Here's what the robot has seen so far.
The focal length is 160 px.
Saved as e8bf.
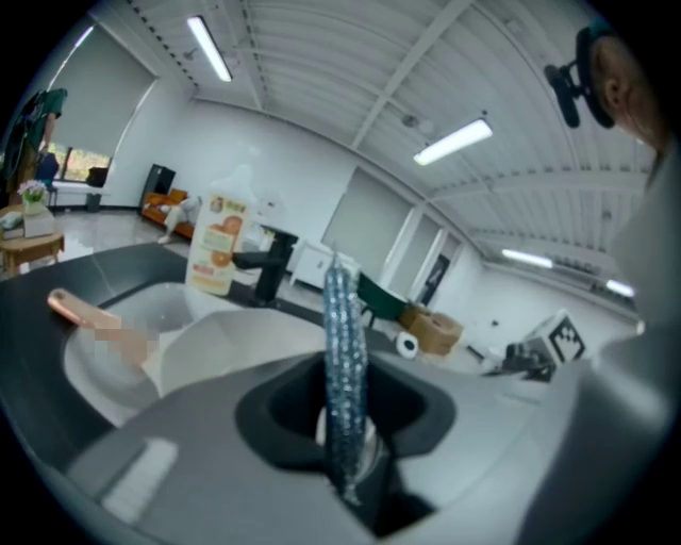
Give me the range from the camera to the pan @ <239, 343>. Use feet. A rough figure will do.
~1 ft
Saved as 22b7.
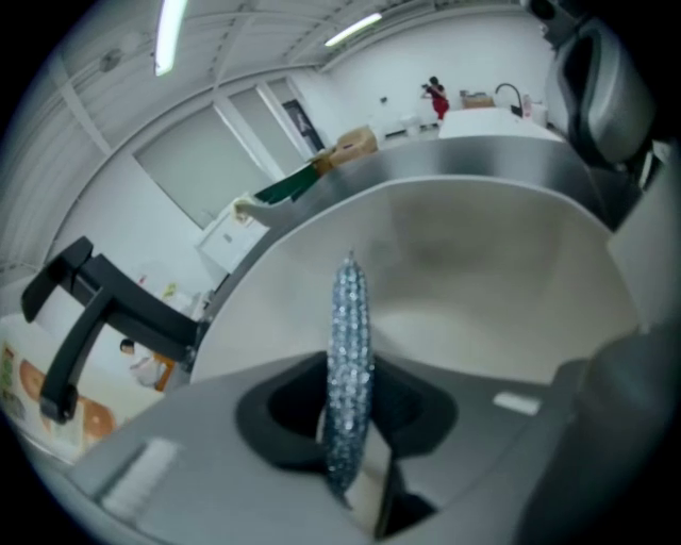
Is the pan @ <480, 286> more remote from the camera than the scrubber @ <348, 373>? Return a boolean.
True
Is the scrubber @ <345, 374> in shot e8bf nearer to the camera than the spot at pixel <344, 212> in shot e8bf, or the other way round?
The scrubber @ <345, 374> in shot e8bf
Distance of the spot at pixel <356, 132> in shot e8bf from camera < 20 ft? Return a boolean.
True
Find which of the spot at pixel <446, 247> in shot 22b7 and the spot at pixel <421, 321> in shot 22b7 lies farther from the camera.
The spot at pixel <421, 321> in shot 22b7
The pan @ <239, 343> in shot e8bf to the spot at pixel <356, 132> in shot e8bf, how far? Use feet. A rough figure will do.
~11 ft
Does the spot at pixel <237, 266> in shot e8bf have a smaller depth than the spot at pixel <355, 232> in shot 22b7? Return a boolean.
False
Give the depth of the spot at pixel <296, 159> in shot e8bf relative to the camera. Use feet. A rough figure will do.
~8 ft
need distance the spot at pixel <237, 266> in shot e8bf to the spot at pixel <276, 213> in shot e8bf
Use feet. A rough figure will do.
~9 ft
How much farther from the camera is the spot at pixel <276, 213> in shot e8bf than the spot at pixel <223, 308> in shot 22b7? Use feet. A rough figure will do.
8 ft
